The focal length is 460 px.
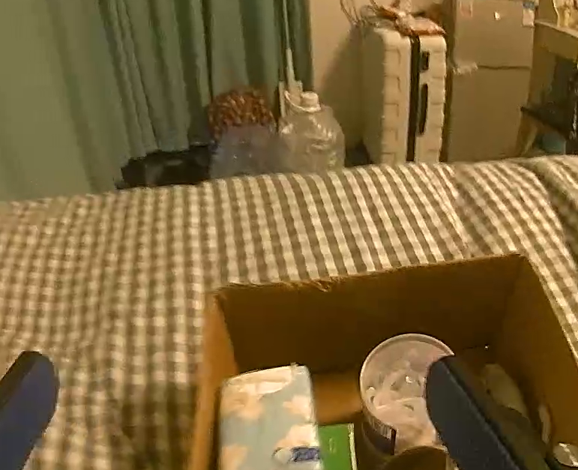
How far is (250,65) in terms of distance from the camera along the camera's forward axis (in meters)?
2.15

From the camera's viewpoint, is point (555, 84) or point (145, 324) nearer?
point (145, 324)

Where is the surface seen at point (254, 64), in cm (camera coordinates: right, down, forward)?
(-15.7, -83.2, 214.2)

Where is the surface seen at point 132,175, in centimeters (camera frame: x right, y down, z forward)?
(-72.2, -27.5, 204.1)

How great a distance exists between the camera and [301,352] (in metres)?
0.33

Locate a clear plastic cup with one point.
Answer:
[397,375]

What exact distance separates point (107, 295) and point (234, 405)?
241mm

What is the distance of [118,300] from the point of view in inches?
16.49

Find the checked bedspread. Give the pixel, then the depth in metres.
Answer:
(79,285), 0.448 metres

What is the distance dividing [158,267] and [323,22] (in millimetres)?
1827

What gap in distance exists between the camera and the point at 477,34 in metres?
1.61

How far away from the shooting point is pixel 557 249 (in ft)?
1.38

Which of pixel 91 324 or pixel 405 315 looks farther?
pixel 91 324

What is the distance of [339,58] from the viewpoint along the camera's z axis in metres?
2.04

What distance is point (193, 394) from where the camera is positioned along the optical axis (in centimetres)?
34.6

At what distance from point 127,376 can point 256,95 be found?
1947 millimetres

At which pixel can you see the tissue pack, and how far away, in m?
[270, 431], 0.224 m

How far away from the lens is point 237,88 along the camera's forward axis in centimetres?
220.5

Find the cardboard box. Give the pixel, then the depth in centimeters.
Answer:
(551, 337), 25.4 centimeters

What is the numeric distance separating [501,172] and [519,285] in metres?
0.30

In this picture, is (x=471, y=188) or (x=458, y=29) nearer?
(x=471, y=188)
